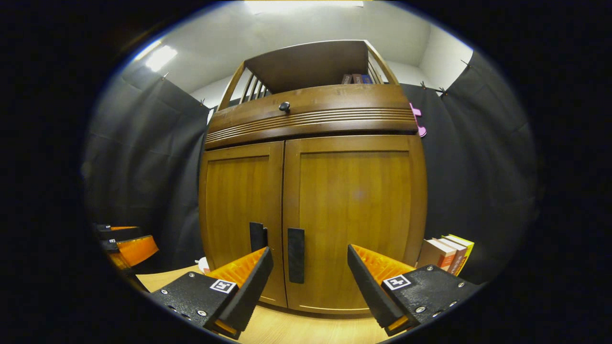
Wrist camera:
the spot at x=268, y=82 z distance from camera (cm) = 69.2
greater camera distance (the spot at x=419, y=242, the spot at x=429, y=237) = spot at x=429, y=237
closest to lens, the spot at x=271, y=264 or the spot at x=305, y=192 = spot at x=271, y=264
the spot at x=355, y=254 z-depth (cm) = 12.1
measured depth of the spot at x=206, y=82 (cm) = 136.4
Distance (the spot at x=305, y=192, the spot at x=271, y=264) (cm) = 17.4
